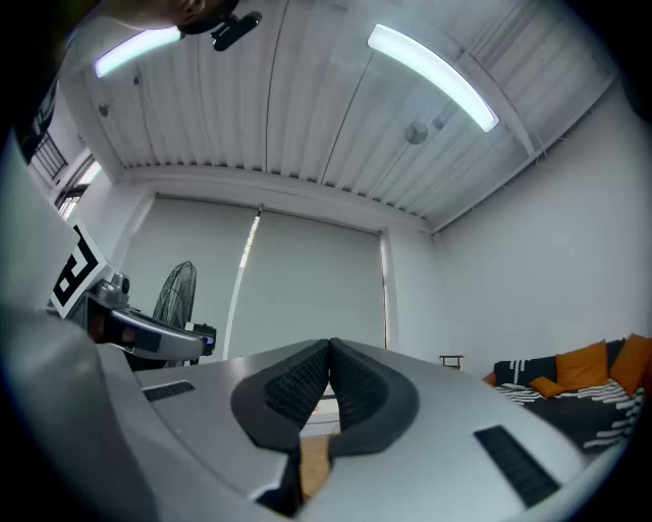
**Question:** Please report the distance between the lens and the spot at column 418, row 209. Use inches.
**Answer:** Roughly 96.0 inches.

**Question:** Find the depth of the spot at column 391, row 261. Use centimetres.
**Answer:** Roughly 212.7 centimetres.

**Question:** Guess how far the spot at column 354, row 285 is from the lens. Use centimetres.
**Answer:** Roughly 200.5 centimetres.

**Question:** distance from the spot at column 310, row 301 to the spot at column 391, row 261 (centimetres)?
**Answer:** Roughly 127.5 centimetres.

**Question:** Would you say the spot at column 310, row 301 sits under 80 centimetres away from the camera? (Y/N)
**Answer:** N.

